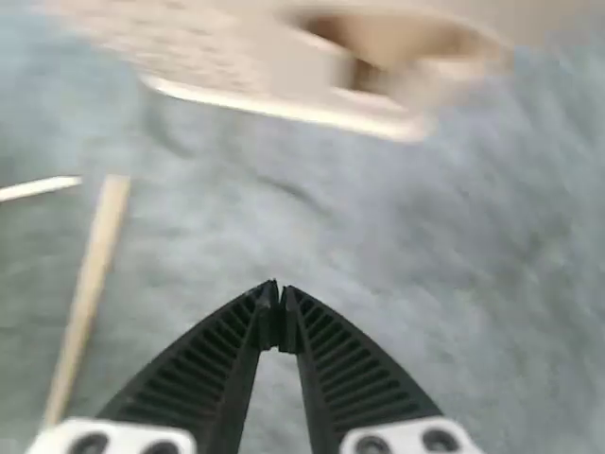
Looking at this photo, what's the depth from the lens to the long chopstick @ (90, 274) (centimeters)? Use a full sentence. The long chopstick @ (90, 274) appears at a camera distance of 23 cm.
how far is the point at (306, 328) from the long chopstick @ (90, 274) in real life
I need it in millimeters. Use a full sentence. The distance from the long chopstick @ (90, 274) to the point at (306, 328) is 164 mm.
